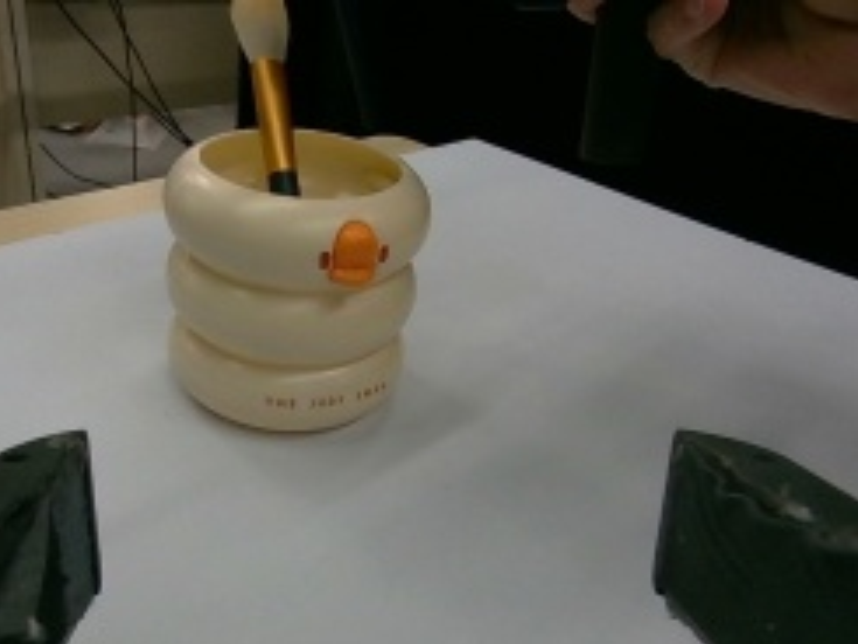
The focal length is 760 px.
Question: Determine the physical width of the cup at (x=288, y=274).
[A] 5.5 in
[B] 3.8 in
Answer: B

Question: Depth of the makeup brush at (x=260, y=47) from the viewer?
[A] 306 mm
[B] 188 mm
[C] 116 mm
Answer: A

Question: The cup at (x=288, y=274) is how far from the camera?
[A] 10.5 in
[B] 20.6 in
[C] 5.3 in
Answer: A

